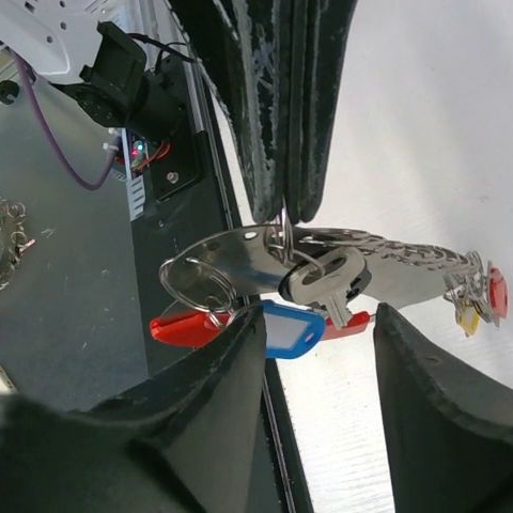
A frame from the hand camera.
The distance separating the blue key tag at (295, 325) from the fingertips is 11 mm.
